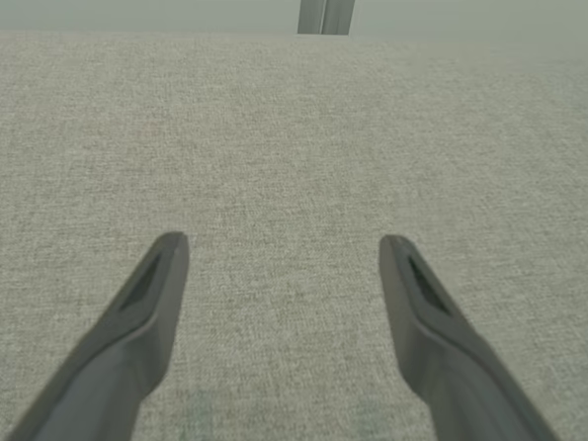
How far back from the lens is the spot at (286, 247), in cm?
About 18.0 cm.
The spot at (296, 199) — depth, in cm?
About 20.1 cm.
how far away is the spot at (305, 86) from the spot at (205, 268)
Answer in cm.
About 15.0 cm.
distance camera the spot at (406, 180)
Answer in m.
About 0.218 m.
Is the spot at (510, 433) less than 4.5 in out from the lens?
Yes.
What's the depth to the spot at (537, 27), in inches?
About 28.5 in.
